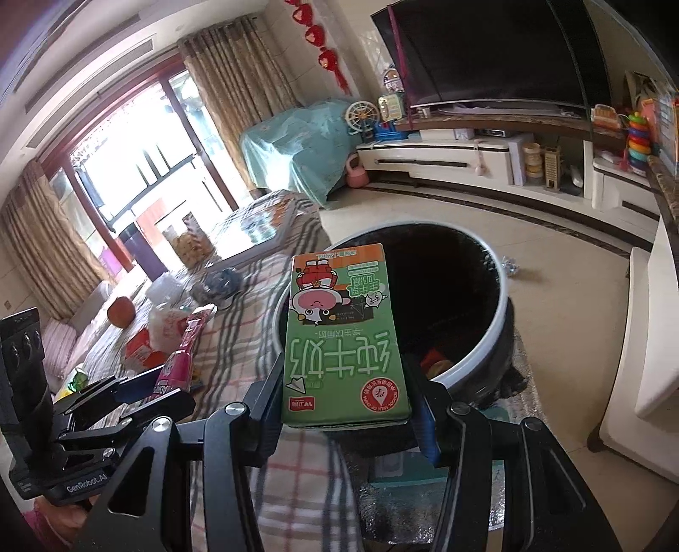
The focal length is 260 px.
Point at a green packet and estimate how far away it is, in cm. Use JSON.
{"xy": [345, 380], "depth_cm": 9.3}
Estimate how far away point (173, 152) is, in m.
2.86
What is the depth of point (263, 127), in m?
1.97
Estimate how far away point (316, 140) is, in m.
1.66
